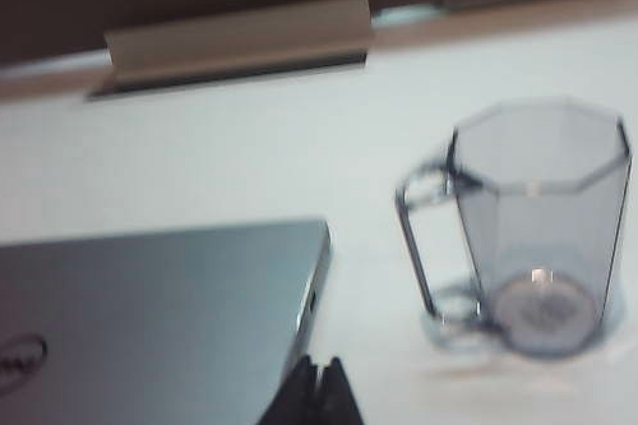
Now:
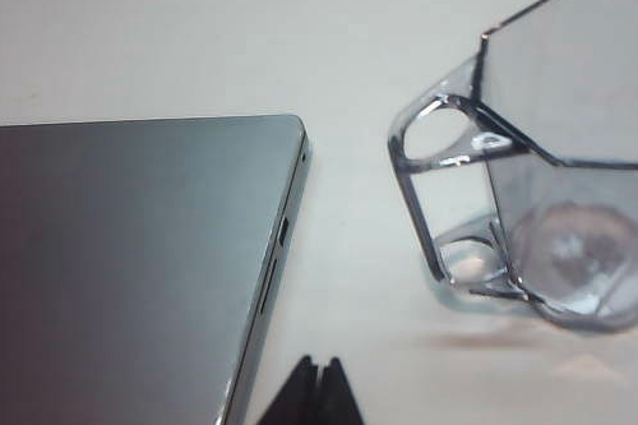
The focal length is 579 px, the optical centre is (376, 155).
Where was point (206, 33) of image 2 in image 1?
[247, 170]
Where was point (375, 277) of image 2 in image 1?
[383, 332]
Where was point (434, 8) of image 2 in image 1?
[427, 147]
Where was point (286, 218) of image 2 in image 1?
[314, 292]
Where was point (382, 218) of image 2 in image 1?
[388, 291]
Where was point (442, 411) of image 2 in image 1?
[437, 421]
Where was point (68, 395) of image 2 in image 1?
[140, 414]
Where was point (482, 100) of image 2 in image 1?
[454, 163]
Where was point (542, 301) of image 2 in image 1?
[512, 336]
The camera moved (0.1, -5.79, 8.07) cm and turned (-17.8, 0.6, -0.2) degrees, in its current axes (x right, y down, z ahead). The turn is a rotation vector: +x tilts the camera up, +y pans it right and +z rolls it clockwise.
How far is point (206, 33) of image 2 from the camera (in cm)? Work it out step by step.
Match in image 1: (247, 170)
Lens distortion: small
Without the rotation = (247, 170) rotated by (17.8, -0.6, 0.2) degrees = (235, -15)
Shift in y = -15 - 33 = -48 px
Pixels from centre = -15 - 155 = -170 px
Depth = (focal length * move down - pixels from centre * move ahead) / shift = (579 * (-5.79) - (-170) * 8.07) / (-48) = (-3352.41 - (-1371.9)) / (-48) = -1980.51 / (-48) = 41.3 cm
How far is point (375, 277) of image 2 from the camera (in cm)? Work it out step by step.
Match in image 1: (383, 332)
Lens distortion: small
Without the rotation = (383, 332) rotated by (17.8, -0.6, 0.2) degrees = (376, 147)
Shift in y = 147 - 277 = -130 px
Pixels from centre = 147 - 155 = -8 px
Depth = (focal length * move down - pixels from centre * move ahead) / shift = (579 * (-5.79) - (-8) * 8.07) / (-130) = (-3352.41 - (-64.56)) / (-130) = -3287.85 / (-130) = 25.3 cm
